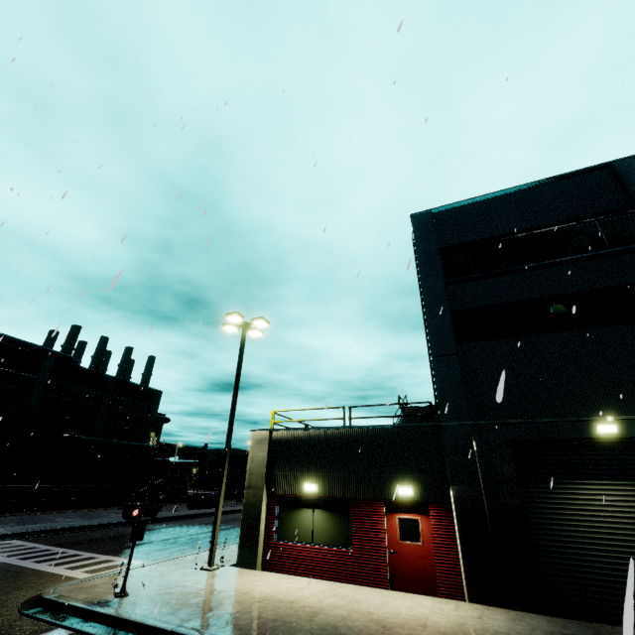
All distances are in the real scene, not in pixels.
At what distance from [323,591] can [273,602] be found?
178 centimetres

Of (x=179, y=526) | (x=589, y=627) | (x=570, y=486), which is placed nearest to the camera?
(x=589, y=627)

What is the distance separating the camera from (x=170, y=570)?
11.4 m

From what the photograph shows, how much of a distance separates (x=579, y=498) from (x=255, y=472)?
11142mm

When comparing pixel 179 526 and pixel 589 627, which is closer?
pixel 589 627

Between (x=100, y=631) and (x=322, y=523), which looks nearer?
(x=100, y=631)

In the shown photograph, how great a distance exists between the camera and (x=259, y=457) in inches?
530

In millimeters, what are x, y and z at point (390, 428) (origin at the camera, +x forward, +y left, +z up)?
(12125, -2785, -4225)

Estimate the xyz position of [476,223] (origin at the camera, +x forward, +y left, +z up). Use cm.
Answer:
(1445, -725, 427)

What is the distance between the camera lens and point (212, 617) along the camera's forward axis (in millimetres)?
7613

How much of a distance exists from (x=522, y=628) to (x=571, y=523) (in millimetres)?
3444

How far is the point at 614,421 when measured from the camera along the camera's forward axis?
967cm

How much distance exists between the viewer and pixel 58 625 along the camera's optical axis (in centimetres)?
753

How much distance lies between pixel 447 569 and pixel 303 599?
4472mm

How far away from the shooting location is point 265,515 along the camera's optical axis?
494 inches

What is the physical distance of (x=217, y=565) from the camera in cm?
1174

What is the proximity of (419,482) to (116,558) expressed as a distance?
13548 mm

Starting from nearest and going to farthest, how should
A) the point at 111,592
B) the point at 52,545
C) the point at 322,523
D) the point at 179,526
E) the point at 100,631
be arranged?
the point at 100,631, the point at 111,592, the point at 322,523, the point at 52,545, the point at 179,526

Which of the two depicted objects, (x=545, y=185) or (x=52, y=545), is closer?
(x=545, y=185)

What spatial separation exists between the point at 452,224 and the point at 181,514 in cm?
3143

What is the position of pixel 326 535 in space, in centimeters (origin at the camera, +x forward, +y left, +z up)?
(1152, -34, -790)

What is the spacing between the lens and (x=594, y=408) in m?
9.99

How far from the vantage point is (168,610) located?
26.0 feet
